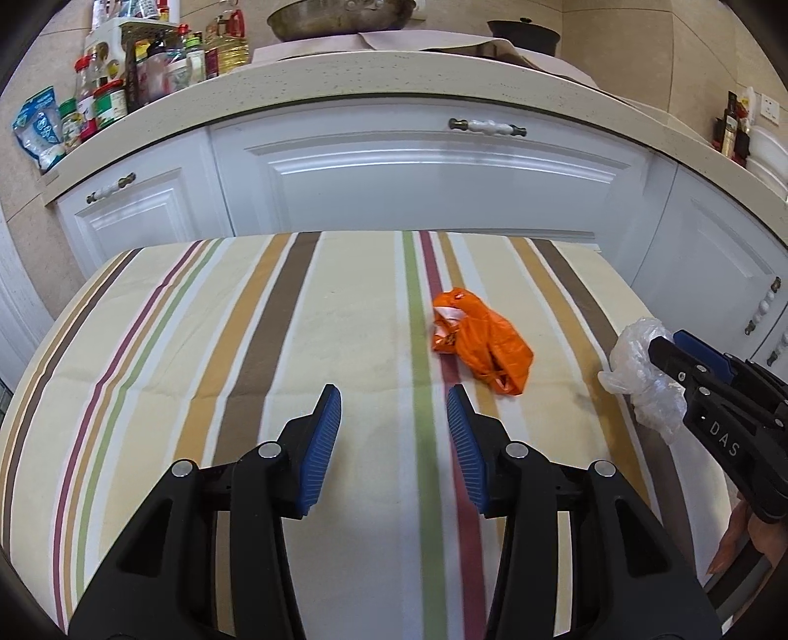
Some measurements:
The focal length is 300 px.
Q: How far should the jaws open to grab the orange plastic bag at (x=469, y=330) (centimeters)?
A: 3.6
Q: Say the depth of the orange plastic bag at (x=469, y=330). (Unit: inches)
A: 7.0
